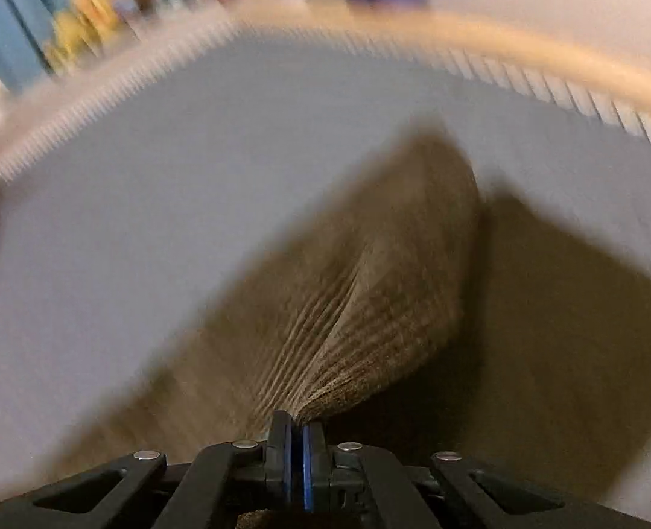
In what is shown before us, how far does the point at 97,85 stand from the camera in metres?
1.092

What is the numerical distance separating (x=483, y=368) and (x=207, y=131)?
1.915 ft

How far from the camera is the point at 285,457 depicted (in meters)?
0.096

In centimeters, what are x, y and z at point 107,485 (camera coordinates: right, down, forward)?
(-4.3, 4.3, 7.4)

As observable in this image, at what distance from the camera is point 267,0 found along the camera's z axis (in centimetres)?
122.4

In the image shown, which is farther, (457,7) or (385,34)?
(457,7)

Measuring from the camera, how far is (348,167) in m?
0.479

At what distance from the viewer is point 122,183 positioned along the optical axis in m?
0.662

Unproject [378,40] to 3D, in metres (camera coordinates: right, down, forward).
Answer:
(0.095, -0.390, 0.712)

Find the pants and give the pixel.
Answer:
(364,288)

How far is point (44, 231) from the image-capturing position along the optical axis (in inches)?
25.70

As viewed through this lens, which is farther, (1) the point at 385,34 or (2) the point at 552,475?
(1) the point at 385,34

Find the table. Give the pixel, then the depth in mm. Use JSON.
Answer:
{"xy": [122, 245], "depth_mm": 518}

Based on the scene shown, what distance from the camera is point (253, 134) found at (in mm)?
617

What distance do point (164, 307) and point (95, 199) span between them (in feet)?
1.203

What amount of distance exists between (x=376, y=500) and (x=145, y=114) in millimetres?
999

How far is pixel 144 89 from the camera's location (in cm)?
108.7

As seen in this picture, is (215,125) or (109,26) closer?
(215,125)

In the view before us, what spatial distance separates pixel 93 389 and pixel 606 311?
0.417 meters
